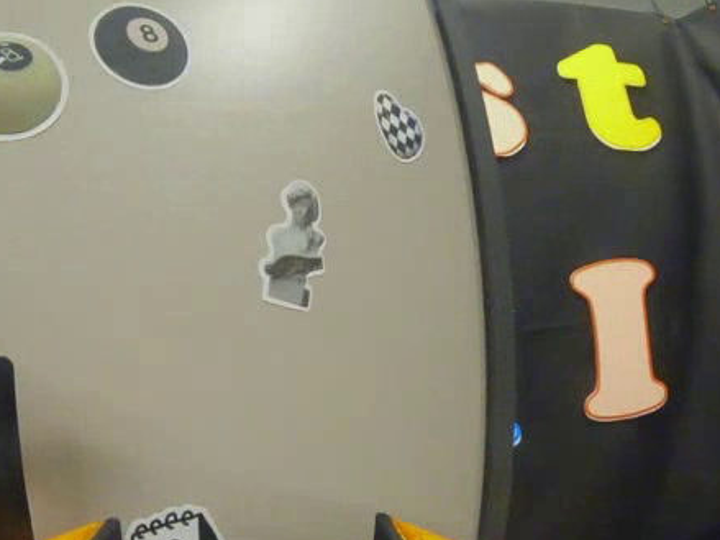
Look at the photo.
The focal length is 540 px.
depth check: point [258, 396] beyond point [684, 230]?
Nope.
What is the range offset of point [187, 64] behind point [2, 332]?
Around 6.6 cm.
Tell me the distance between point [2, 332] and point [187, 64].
Around 13.8 cm.
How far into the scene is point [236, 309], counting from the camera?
Around 19.2 cm.
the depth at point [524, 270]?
Around 82.1 cm.
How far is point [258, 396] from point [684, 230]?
Around 90.4 cm.
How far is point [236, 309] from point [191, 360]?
Around 3.0 cm.
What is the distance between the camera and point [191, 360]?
Around 17.3 cm.
